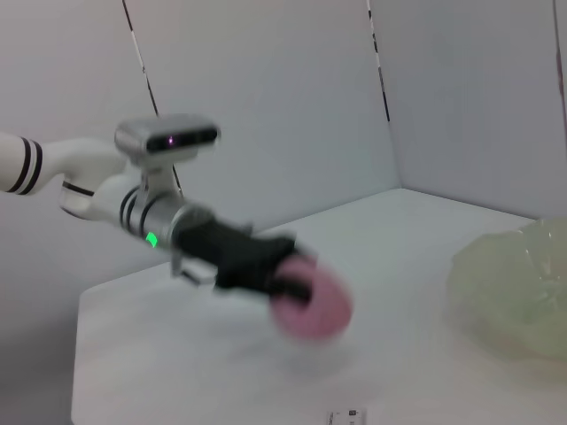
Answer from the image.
How far away does the point at <166, 374> sit from the point where this was shot? I need it in centimeters. 54.7 cm
Work out how far the point at <167, 388> is from the camera's viewpoint. I need it in centimeters. 51.8 cm
In three-dimensional space, how far apart are the point at <290, 78> and the point at <526, 252>? I need it in centimeters. 52.8 cm
In three-dimensional space, how far apart are the point at <548, 20> and the point at <495, 96>? I need it in centimeters. 13.6 cm
Which is farther away in this picture, the point at <526, 252> or the point at <49, 320>? the point at <49, 320>
How far does the point at <290, 78> lie from the point of view of this shot? I need it in centimeters. 93.4 cm
Distance from camera: which is greater, the point at <548, 20> or the point at <495, 96>? the point at <495, 96>
Find the real distance, not the image one, between the point at <49, 320> and the point at <167, 388>. I need it in centimeters. 45.8 cm
